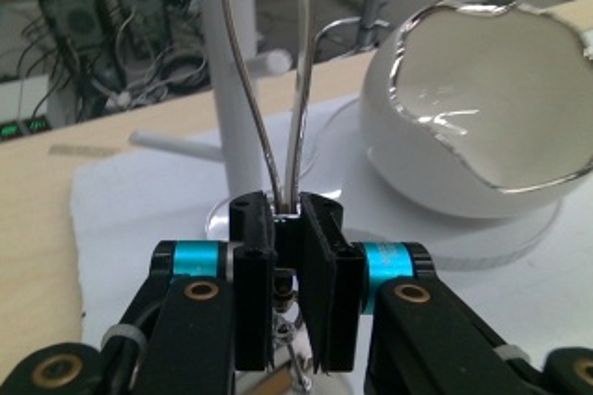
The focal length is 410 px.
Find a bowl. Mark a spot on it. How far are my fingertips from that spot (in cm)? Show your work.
Where the fingertips would meet: at (277, 235), depth ≈ 11.4 cm
Bowl: at (493, 99), depth ≈ 26.6 cm
Ahead = object depth - fingertip depth = 26.6 - 11.4 = 15.2 cm
Right of the fingertips ≈ 15.6 cm
Down from the fingertips ≈ -8.0 cm
Straight-line distance = √(ahead² + right² + down²) = √(15.2² + 15.6² + (-8.0)²) = 23.2 cm
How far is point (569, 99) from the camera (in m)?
0.235
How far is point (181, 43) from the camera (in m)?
1.820
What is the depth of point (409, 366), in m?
0.059
